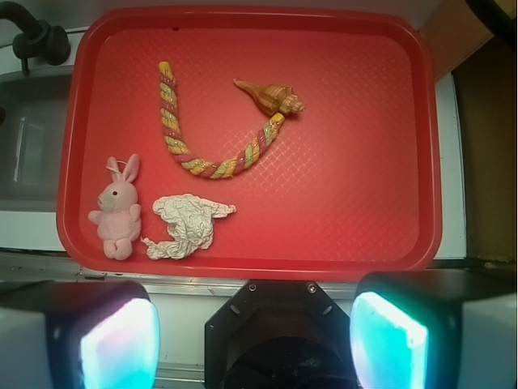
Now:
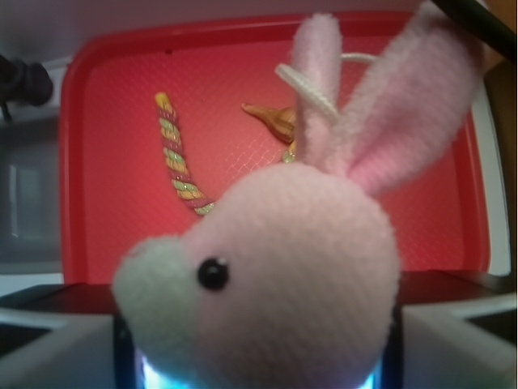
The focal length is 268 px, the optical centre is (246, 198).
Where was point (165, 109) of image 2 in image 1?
[166, 75]
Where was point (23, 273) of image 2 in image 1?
[19, 210]
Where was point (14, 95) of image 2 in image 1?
[36, 51]
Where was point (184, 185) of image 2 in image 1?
[175, 141]
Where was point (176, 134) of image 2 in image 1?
[173, 98]
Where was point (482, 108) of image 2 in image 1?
[450, 106]
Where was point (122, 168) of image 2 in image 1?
[122, 124]
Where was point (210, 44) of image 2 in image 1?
[213, 25]
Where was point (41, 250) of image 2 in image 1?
[40, 190]
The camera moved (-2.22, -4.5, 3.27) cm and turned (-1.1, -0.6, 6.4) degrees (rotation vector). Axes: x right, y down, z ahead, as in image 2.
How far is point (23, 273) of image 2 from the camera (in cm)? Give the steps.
In image 1: (19, 210)
Lens distortion: too large to triangulate
Estimated depth ≈ 28.0 cm
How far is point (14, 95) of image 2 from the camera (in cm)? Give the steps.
In image 1: (36, 51)
Lens distortion: too large to triangulate
Estimated depth ≈ 26.7 cm
